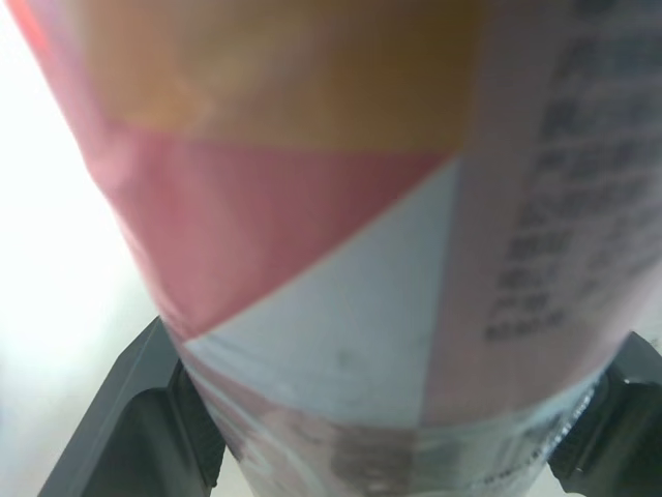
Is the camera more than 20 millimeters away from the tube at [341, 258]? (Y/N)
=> Y
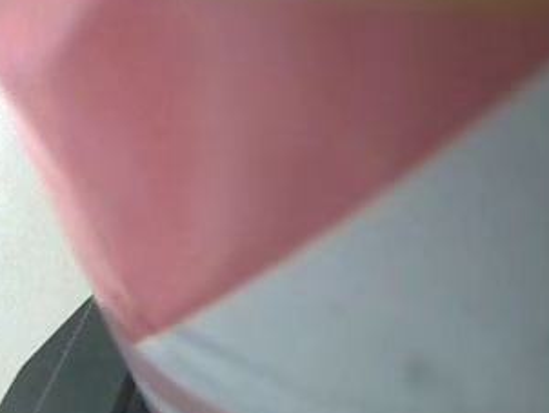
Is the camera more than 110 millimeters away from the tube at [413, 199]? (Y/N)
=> N
